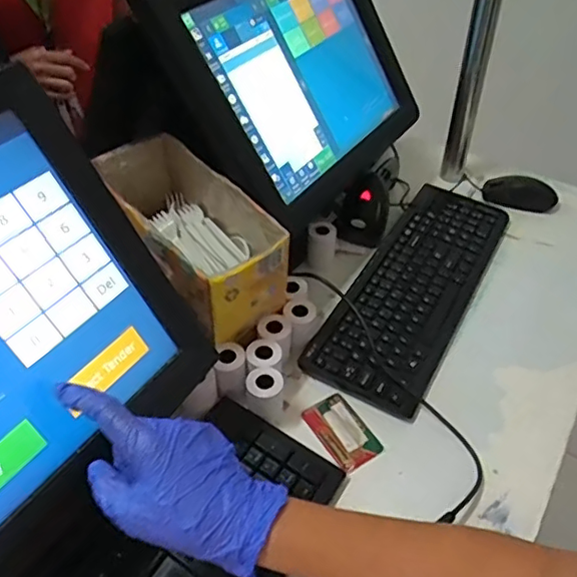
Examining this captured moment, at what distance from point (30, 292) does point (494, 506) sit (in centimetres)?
46.0

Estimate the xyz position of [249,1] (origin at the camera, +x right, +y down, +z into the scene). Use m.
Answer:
(-0.044, -0.328, 0.650)

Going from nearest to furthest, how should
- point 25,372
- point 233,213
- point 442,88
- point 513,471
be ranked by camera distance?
point 25,372 < point 513,471 < point 233,213 < point 442,88

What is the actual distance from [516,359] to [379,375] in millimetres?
172

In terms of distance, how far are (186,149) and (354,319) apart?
279 mm

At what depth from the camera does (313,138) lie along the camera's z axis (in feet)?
2.35

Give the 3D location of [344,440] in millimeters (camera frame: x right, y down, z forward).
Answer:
(58, 159, 597)

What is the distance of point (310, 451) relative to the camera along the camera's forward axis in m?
0.57

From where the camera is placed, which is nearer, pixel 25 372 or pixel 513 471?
pixel 25 372

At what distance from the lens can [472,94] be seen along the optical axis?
0.86 m

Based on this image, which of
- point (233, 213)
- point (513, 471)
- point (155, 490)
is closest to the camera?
point (155, 490)

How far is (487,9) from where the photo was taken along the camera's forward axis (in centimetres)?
75.0

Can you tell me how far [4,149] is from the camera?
0.41 m

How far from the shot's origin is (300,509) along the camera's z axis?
37.8cm

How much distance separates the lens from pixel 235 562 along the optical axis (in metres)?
0.36

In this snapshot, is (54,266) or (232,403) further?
(232,403)

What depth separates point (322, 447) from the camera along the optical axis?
583 millimetres

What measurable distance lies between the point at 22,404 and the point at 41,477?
2.15 inches

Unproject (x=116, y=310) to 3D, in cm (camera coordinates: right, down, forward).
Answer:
(-13.9, 1.7, 46.1)

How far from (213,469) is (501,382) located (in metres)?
0.40

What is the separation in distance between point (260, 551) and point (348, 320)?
35.9 cm

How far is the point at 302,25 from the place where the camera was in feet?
2.33
